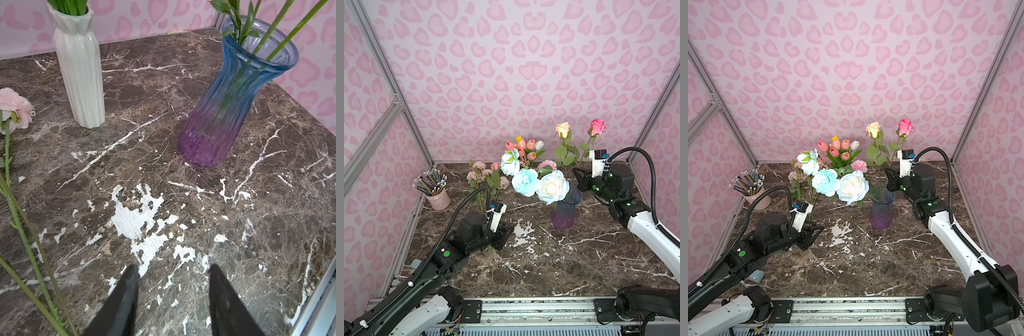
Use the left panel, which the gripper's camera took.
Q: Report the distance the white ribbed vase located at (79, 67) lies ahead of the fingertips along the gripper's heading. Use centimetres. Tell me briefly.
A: Roughly 24 centimeters ahead of the tips.
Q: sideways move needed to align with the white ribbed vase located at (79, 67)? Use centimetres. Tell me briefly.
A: Close to 13 centimeters left.
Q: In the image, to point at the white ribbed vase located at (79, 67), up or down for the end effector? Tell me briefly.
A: Up, in its own frame.
